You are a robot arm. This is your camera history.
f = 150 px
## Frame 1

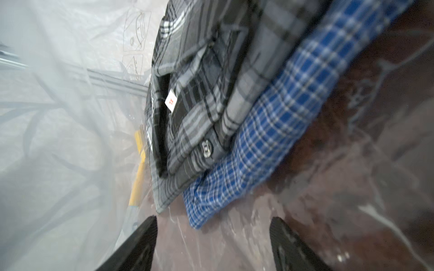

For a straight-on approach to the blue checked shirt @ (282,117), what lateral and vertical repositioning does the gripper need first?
right by 2.8 cm; up by 6.6 cm
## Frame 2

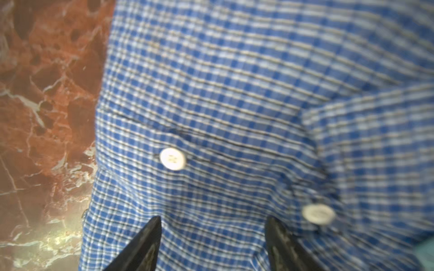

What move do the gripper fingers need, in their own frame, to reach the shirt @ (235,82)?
right by 1.0 cm; up by 7.7 cm; forward by 1.1 cm
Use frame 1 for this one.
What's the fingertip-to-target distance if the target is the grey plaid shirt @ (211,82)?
8.7 cm
